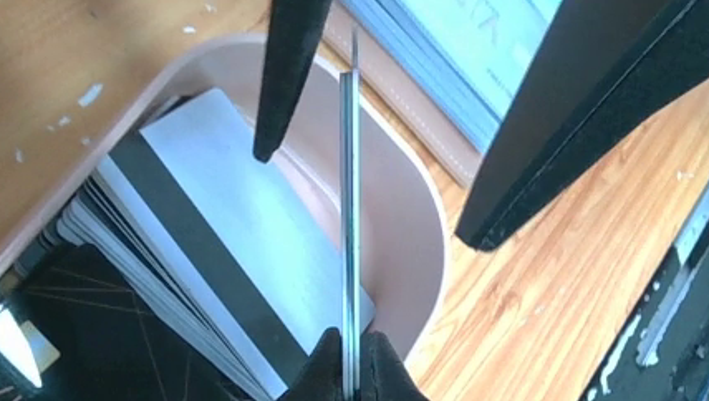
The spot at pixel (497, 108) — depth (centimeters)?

26.7 centimeters

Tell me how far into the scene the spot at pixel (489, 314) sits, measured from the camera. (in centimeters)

27.8 centimeters

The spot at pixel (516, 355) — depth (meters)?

0.283 meters

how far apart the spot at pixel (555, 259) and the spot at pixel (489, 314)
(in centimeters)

4.6 centimeters

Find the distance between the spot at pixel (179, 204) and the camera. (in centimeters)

18.8 centimeters

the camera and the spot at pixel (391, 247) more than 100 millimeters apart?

yes

